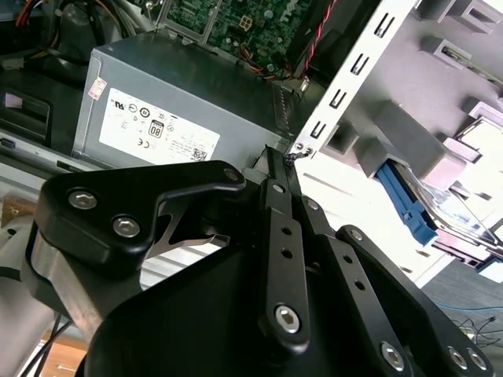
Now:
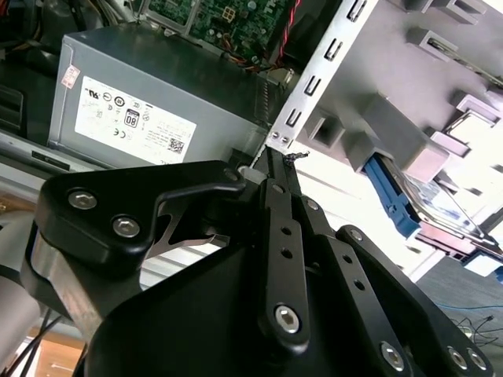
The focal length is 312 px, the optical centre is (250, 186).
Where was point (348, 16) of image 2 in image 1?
[376, 32]
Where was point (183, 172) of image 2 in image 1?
on the gripper
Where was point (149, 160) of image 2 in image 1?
hidden
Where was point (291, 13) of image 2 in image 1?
[319, 29]
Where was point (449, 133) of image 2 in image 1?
[460, 140]
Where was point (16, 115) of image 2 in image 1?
[42, 125]
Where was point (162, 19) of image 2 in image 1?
[179, 28]
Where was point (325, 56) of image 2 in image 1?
[352, 71]
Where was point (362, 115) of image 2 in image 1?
[375, 122]
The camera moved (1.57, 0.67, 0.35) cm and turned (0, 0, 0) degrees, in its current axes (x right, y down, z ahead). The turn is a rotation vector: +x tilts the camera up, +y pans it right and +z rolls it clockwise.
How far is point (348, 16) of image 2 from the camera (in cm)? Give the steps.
Same point in image 1: (376, 32)
Lens distortion: small
With the camera's turn undone = (376, 32) rotated by (0, 0, 0) degrees = (376, 32)
Shift in x = 376 - 348 = 28 px
Pixels from centre = 376 - 250 = 126 px
Depth = (focal length · move right - pixels from centre · move ahead) / shift = (312 · 1.57 - 126 · 0.35) / 28 = (489.84 - 44.1) / 28 = 445.74 / 28 = 15.9 cm
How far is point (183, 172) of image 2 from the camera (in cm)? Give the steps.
Same point in image 1: it moves with the camera, so can't triangulate
Depth by eye ≈ 10.3 cm
